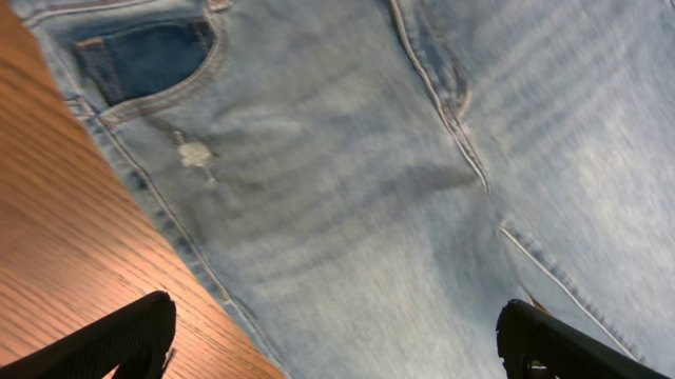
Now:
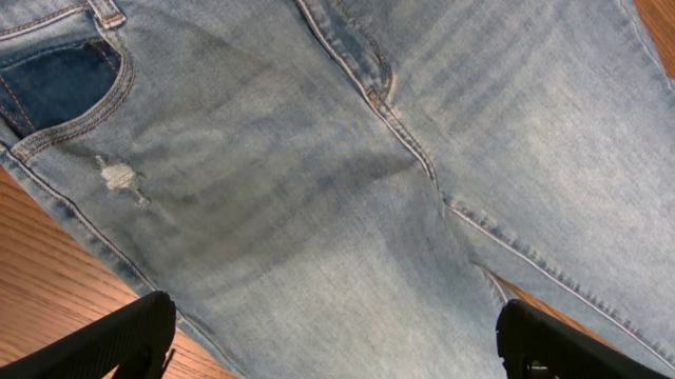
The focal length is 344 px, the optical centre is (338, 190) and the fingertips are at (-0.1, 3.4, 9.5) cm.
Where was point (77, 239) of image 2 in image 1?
[143, 210]
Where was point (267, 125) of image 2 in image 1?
[342, 124]
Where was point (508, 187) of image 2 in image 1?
[554, 214]
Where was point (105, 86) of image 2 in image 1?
[194, 65]
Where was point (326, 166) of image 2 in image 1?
[390, 171]
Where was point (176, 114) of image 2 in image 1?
[261, 101]
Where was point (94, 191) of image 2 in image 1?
[169, 166]
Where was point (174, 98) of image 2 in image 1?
[260, 86]
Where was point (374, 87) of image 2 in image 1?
[449, 101]
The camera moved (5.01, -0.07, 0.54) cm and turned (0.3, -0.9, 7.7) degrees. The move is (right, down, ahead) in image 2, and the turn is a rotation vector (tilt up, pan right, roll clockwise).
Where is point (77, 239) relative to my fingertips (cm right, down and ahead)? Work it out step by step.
Match in image 1: (143, 210)
Lens distortion: small
With the camera's turn undone = (143, 210) rotated by (-0.3, 0.9, -7.7) degrees = (154, 237)
Shift in x = 154 - 77 = 77 px
Pixels from centre = 154 - 338 = -184 px
Depth = (focal length * move right - pixels from centre * move ahead) / shift = (344 * 5.01 - (-184) * 0.54) / 77 = (1723.44 - (-99.36)) / 77 = 1822.8 / 77 = 23.7 cm
Right of the camera: about -18.3 cm
Down from the camera: about 3.4 cm
Offset = (right, down, depth) - fingertips = (-18.3, 3.4, 23.7) - (-0.1, 3.4, 9.5) = (-18.2, 0.0, 14.2) cm
If I closed now, would that point be between the fingertips? no
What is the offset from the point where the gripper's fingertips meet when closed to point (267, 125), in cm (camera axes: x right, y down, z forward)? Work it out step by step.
Match in image 1: (342, 124)
Lens distortion: small
With the camera's turn undone = (342, 124) rotated by (-0.3, 0.9, -7.7) degrees = (339, 126)
Shift in x = 339 - 267 = 72 px
Pixels from centre = 339 - 338 = 1 px
Depth = (focal length * move right - pixels from centre * move ahead) / shift = (344 * 5.01 - 1 * 0.54) / 72 = (1723.44 - 0.54) / 72 = 1722.9 / 72 = 23.9 cm
Right of the camera = (x - centre x) * depth / focal length = (267 - 338) * 23.9 / 344 = -4.9 cm
Down from the camera = (y - centre y) * depth / focal length = (125 - 190) * 23.9 / 344 = -4.5 cm
Offset = (right, down, depth) - fingertips = (-4.9, -4.5, 23.9) - (-0.1, 3.4, 9.5) = (-4.8, -7.9, 14.4) cm
If I closed now, would that point be between the fingertips? no
